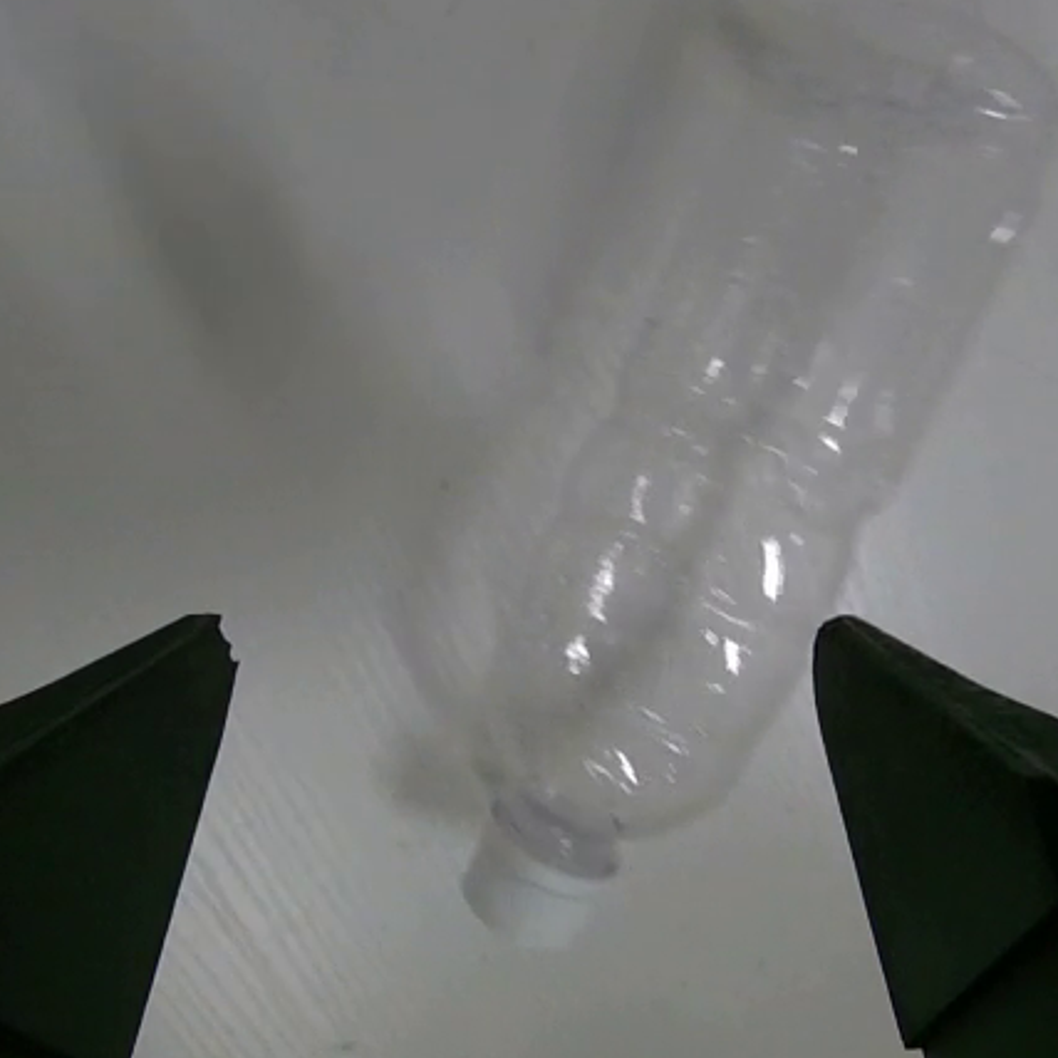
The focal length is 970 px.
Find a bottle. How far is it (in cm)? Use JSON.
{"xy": [828, 192], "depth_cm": 22.9}
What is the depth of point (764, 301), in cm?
23.3
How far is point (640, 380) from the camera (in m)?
0.231
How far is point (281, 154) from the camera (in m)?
0.203
